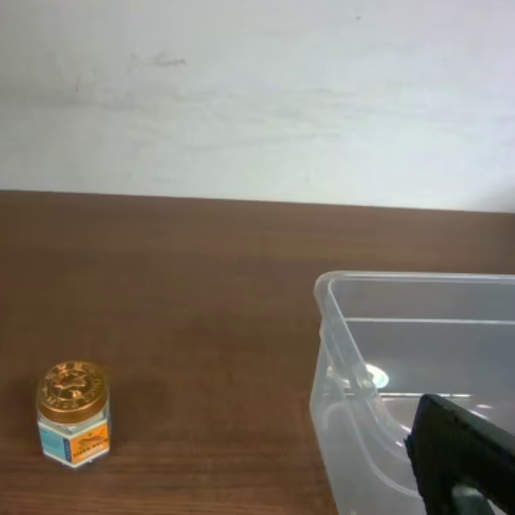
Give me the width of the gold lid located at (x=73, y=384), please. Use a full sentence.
Measured across, the gold lid located at (x=73, y=384) comes to 0.039 m.

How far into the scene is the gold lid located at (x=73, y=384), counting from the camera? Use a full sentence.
The distance between the lens and the gold lid located at (x=73, y=384) is 0.262 m.

